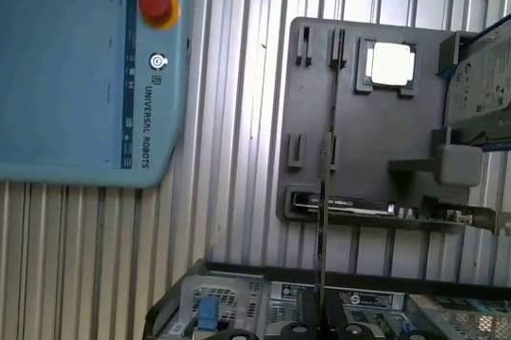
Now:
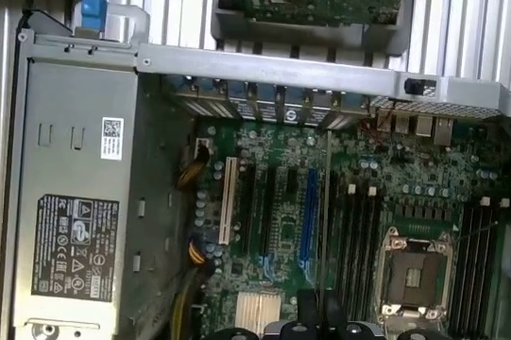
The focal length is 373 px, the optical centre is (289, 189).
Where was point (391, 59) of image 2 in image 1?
[447, 235]
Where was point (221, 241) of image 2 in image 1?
out of view
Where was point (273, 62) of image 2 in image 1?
out of view
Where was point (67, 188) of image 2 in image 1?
out of view
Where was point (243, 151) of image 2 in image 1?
hidden
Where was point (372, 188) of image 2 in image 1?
out of view
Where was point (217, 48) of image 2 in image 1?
[282, 230]
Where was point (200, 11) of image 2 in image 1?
[265, 194]
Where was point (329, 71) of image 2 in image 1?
out of view
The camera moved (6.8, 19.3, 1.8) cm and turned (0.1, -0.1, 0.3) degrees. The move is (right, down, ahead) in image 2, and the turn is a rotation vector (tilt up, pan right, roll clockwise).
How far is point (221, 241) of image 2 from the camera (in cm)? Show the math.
In image 1: out of view, so can't triangulate
Depth by eye ≈ 36.4 cm
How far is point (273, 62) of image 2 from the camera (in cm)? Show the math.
In image 1: out of view, so can't triangulate
Depth by eye ≈ 22.3 cm
